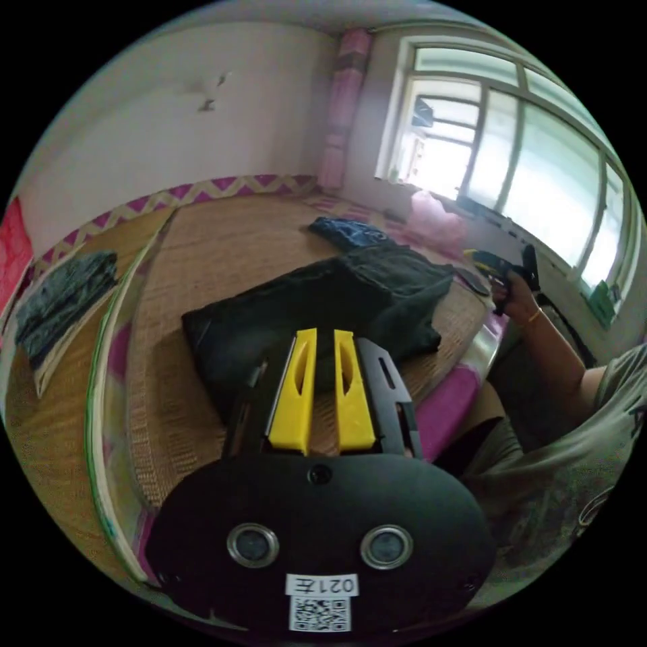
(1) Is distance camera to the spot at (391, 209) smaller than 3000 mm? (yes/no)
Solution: Yes.
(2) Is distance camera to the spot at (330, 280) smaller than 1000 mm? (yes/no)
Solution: Yes.
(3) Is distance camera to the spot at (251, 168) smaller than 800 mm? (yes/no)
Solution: No.
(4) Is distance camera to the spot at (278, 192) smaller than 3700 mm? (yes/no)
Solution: Yes.
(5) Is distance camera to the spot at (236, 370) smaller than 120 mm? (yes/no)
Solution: No.
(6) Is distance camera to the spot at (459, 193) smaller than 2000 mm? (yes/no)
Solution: Yes.
